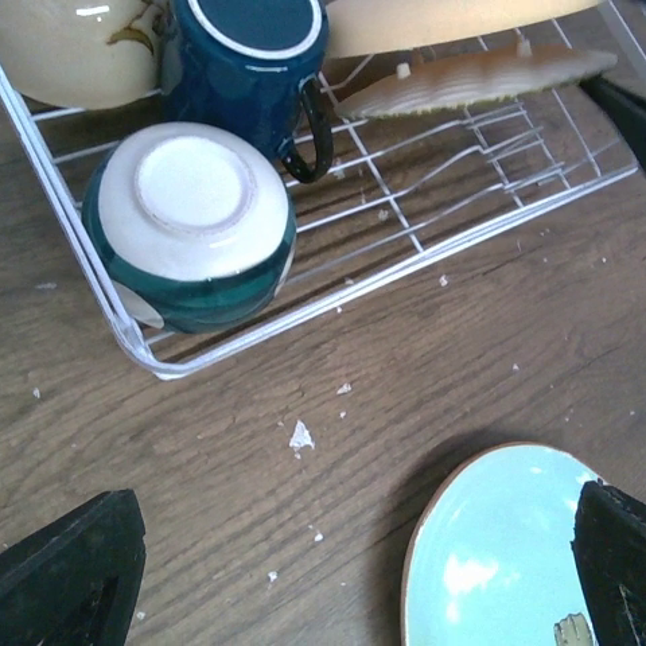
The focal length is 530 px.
Do you disagree or agree: the gripper isn't to the right of the dark blue mug in the wrist camera image.
=> Disagree
Seen from the wrist camera, if a straight sideways move brings the gripper against the dark blue mug, which side of the dark blue mug, left or right, gets touched?
=> Right
